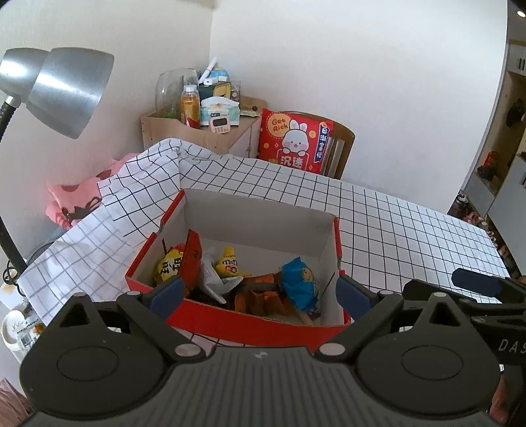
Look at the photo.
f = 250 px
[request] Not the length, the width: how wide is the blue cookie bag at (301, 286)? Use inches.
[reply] Best guess: 2.0 inches.
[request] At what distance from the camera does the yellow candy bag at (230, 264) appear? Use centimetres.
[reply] I'd say 36.3 centimetres.
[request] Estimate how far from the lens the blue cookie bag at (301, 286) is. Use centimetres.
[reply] Estimated at 35.1 centimetres.
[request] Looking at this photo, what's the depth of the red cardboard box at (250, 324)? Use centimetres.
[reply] About 26.4 centimetres.
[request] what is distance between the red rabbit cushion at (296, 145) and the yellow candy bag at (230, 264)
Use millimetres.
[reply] Best guess: 911 millimetres.
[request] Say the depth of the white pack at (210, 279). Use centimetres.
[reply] Approximately 33.2 centimetres.
